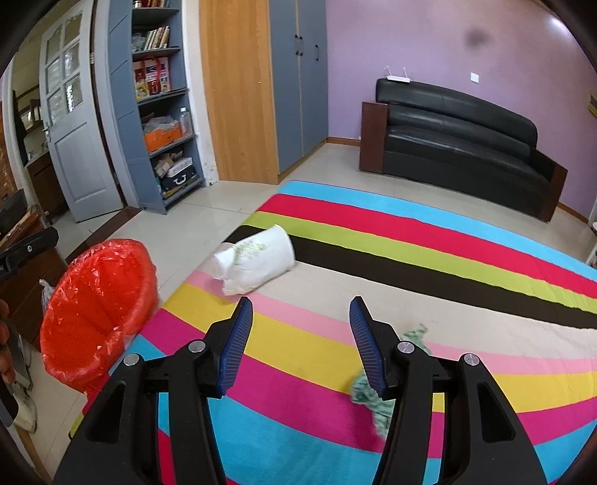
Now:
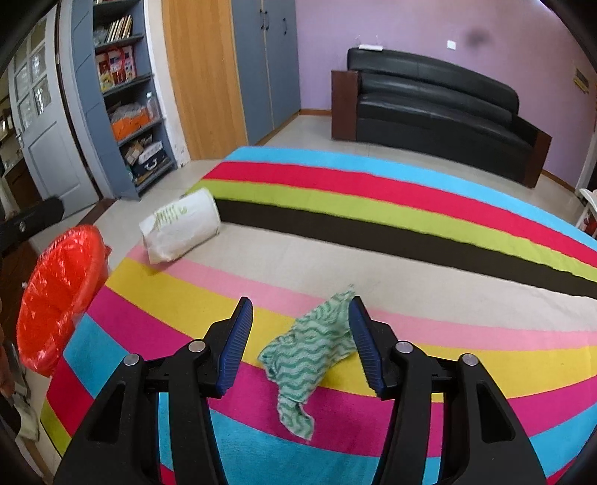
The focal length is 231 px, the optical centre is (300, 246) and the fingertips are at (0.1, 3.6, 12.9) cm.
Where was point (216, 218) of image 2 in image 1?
[291, 256]
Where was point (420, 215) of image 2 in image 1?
[459, 261]
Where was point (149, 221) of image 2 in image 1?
[228, 254]
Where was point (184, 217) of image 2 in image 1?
[263, 254]
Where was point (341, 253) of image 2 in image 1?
[401, 294]
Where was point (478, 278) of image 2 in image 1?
[504, 317]
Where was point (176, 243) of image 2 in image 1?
[253, 277]
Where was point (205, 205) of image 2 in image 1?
[282, 243]
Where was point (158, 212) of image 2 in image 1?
[237, 245]
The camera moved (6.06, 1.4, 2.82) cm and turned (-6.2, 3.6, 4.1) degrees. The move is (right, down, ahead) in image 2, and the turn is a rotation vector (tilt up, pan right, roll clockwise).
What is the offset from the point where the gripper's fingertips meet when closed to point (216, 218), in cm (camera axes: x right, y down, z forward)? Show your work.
Same point in image 1: (291, 256)
Lens distortion: too large to triangulate
Depth ≈ 22.4 cm
Right of the camera ≈ -8.6 cm
Down from the camera ≈ -2.9 cm
From the fingertips = (right, down, depth) - fingertips = (-8.6, -2.9, 22.4) - (0.1, 3.6, 12.9) = (-8.7, -6.5, 9.5) cm
Would closing now pinch that exact spot? no
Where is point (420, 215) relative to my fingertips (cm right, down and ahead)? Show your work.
Same point in image 1: (459, 261)
Lens distortion: too large to triangulate
Depth ≈ 24.9 cm
Right of the camera ≈ 14.4 cm
Down from the camera ≈ -3.8 cm
From the fingertips = (right, down, depth) - fingertips = (14.4, -3.8, 24.9) - (0.1, 3.6, 12.9) = (14.3, -7.4, 12.0) cm
Would closing now pinch that exact spot? no
